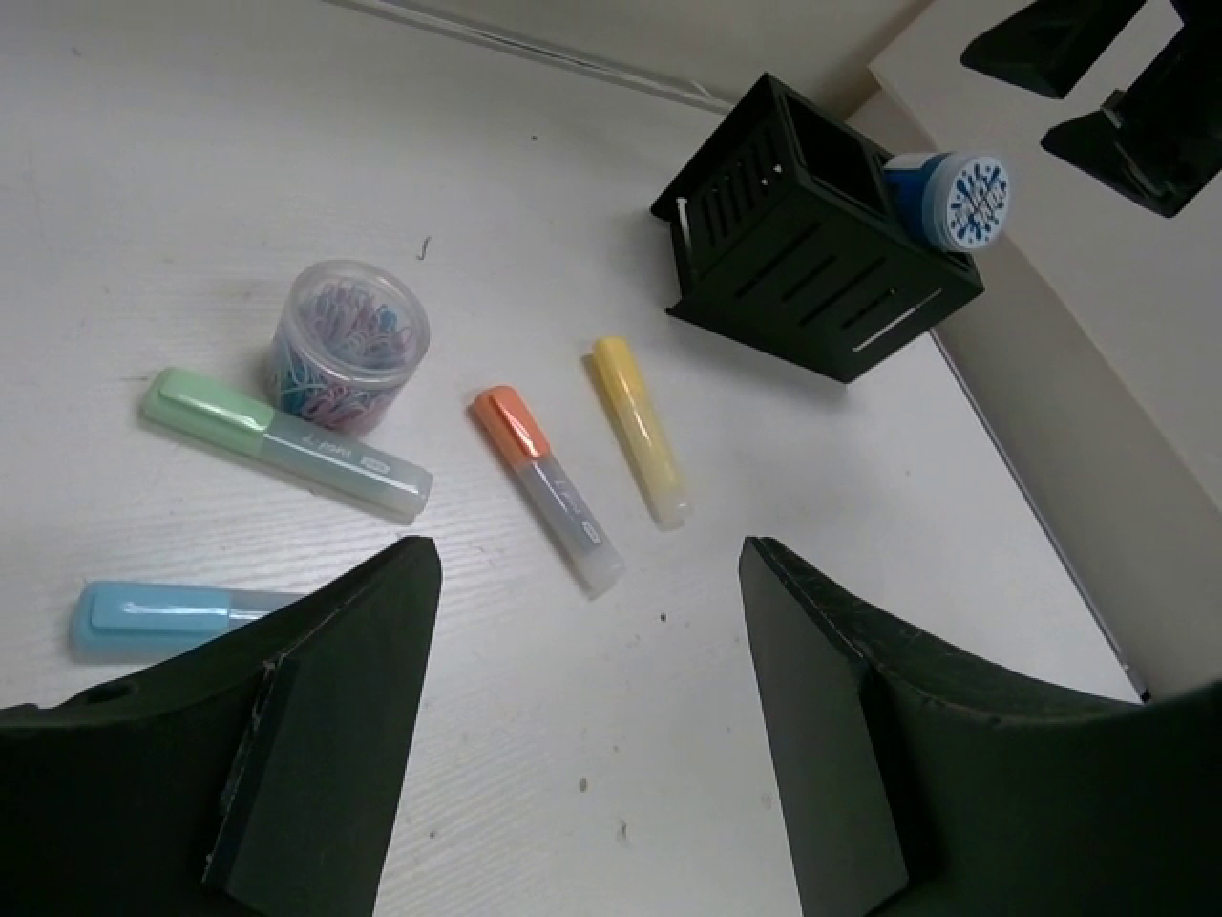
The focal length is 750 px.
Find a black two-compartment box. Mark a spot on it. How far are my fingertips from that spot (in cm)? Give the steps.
Where the fingertips would meet: pixel (587, 551), depth ~ 14.9 cm
Black two-compartment box: pixel (799, 266), depth ~ 49.2 cm
Forward = object depth - fingertip depth = 49.2 - 14.9 = 34.3 cm
Right of the fingertips ~ 12.6 cm
Down from the fingertips ~ -15.0 cm
Straight-line distance = sqrt(forward**2 + right**2 + down**2) = sqrt(34.3**2 + 12.6**2 + (-15.0)**2) = 39.5 cm
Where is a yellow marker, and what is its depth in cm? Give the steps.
Location: (621, 381)
Edge pixels: (604, 339), (679, 525)
Size in pixels = sqrt((679 - 604)**2 + (525 - 339)**2) = 201 px
Physical size ~ 11.9 cm
Distance from the camera = focal length * physical size / size in pixels = 750 * 11.9 / 201 = 44.4 cm
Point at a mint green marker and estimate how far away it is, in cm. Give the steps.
Location: (188, 402)
Edge pixels: (151, 387), (426, 496)
Size in pixels = sqrt((426 - 151)**2 + (496 - 387)**2) = 296 px
Physical size ~ 11.7 cm
Distance from the camera = focal length * physical size / size in pixels = 750 * 11.7 / 296 = 29.6 cm
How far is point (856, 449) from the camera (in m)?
0.584
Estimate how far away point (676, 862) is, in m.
0.339
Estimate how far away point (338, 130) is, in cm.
42.7
